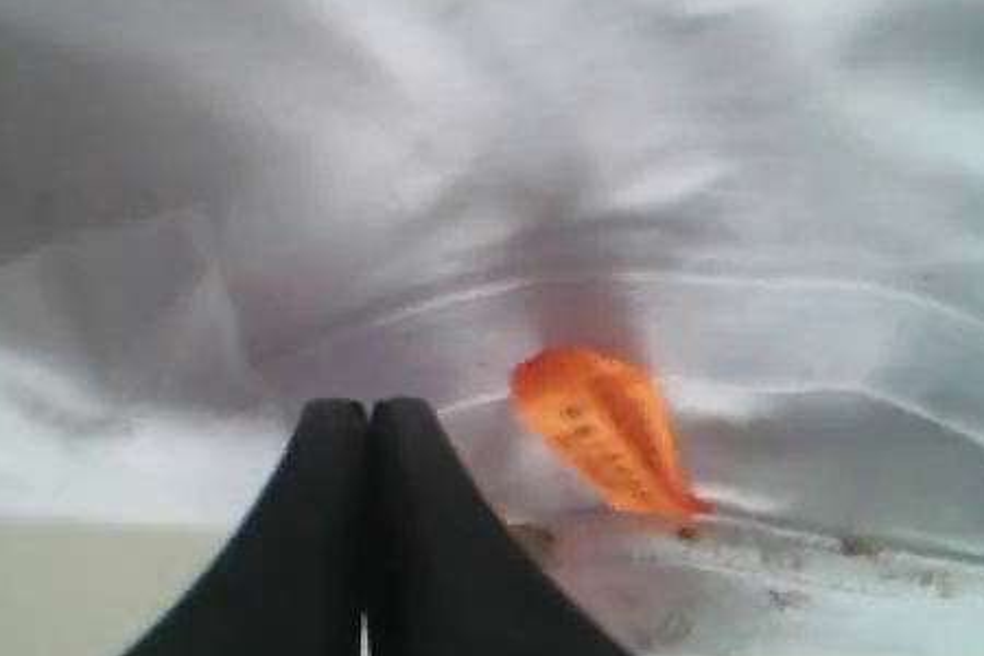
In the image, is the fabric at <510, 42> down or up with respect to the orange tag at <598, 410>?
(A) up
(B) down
A
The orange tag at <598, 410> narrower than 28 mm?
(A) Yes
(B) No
A
